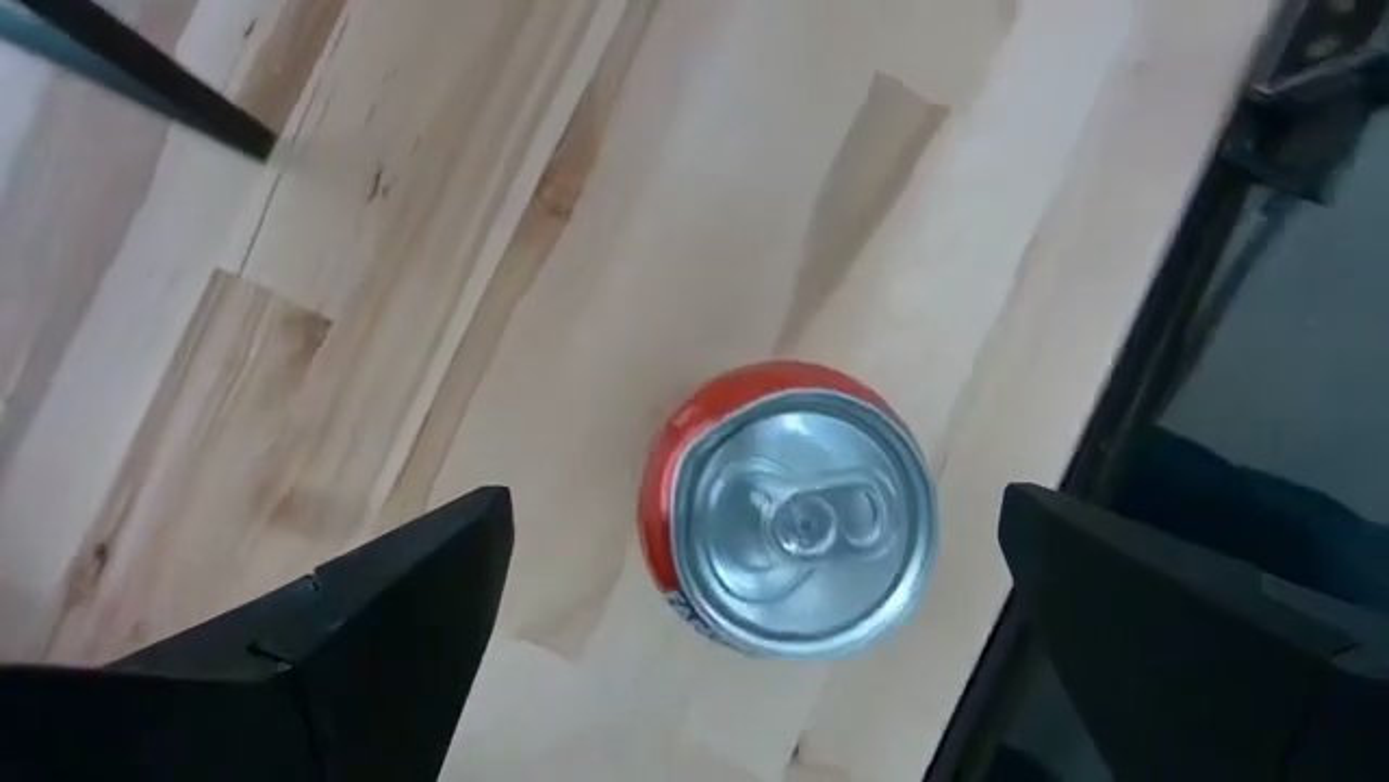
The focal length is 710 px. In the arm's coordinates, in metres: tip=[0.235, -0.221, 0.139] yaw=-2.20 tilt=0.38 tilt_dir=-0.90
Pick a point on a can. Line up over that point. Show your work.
Can: pixel (788, 498)
Going straight down, the gripper lands at: (736, 497)
Gap right in the picture ≈ 0.010 m
Gap up in the picture ≈ 0.000 m
Picture right, in the arm's axes = (cos(yaw), sin(yaw)) = (cos(-2.20), sin(-2.20)) = (-0.589, -0.808)
Picture up, in the arm's axes = (-sin(yaw), cos(yaw)) = (0.808, -0.589)
Move = gap right × picture right + gap up × picture up = 0.010 × (-0.589, -0.808) + 0.000 × (0.808, -0.589) = (-0.006, -0.008) m
Goal = tip + move = (0.235, -0.221) + (-0.006, -0.008) = (0.229, -0.229) m
Length of the move = √((-0.006)² + (-0.008)²) = 0.010 m
Lined up to begin with (within 0.02 m)? 0.010 < 0.02, so yes
